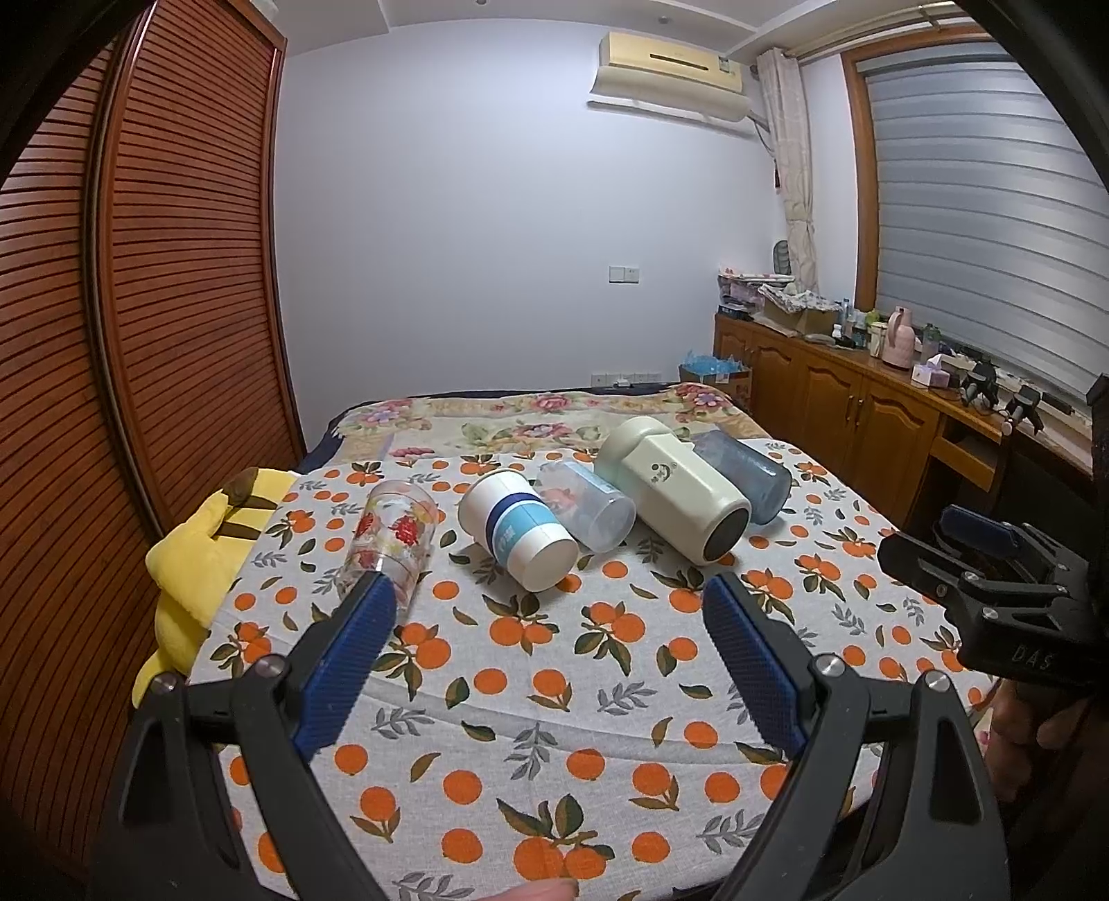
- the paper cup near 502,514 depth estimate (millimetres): 316
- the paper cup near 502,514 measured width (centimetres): 5.6
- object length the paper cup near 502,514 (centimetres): 10.2
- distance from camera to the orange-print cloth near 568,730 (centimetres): 21.0
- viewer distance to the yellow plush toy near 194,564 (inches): 15.3
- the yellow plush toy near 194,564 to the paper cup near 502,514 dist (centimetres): 43.8
